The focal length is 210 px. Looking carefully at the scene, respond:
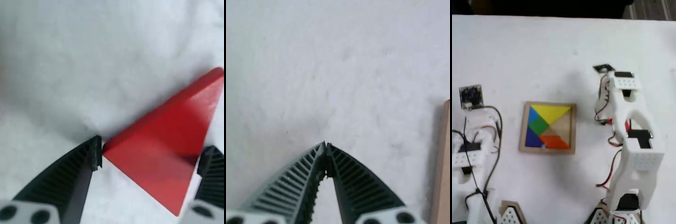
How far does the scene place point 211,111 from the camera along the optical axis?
9.3 cm

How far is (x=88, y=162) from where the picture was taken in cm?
10.6

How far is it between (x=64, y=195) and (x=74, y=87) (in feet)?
0.156

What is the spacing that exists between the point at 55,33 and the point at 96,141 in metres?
0.055

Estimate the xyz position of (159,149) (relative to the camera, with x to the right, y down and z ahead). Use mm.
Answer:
(24, 19, 106)

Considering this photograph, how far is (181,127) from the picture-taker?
0.099 meters

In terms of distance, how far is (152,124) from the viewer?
0.100 metres

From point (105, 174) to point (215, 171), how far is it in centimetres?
6.2

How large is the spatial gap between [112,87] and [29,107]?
0.045 metres

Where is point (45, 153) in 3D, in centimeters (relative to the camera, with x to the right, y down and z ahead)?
(-3.9, 2.5, 12.5)

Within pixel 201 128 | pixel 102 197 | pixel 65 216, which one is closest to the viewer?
pixel 65 216

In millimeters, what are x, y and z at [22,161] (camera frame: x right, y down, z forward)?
(-55, 31, 130)

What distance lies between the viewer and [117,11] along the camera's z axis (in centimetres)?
8.0

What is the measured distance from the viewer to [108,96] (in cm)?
10.0

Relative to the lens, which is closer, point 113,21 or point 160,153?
point 113,21

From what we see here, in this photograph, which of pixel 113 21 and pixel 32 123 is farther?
pixel 32 123

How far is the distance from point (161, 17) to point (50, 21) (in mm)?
43

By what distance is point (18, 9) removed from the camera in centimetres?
8.3

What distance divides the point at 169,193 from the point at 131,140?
43mm

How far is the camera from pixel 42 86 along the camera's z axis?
10.0 centimetres

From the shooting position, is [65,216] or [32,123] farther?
[32,123]

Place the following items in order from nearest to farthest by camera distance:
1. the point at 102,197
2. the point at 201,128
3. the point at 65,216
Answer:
the point at 65,216 → the point at 201,128 → the point at 102,197

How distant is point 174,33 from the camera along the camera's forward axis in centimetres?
8.3
